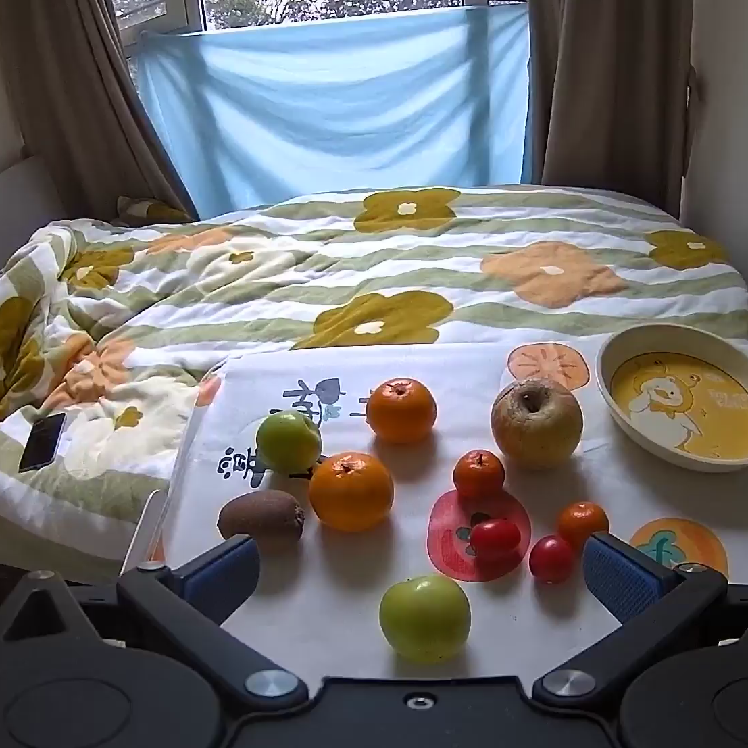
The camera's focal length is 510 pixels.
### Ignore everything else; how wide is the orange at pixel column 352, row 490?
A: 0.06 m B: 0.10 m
A

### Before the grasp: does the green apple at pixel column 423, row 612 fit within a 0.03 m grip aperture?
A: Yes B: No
B

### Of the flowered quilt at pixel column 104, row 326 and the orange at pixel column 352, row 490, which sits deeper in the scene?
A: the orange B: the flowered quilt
B

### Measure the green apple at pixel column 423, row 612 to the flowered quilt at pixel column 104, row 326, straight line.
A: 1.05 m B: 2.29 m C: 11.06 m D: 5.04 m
A

